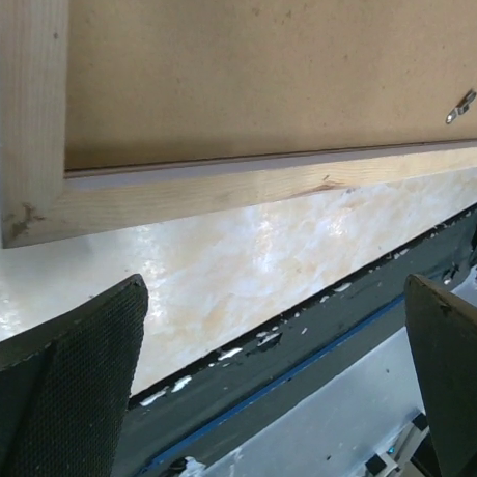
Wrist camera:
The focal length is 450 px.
Is the metal clip seen at (461, 108) right of the gripper or left of it?
Right
How far in front of the tool tip does the metal clip seen at (461, 108) sit along the approach axis, ignoring sideways offset? No need to be exact.
About 14 centimeters
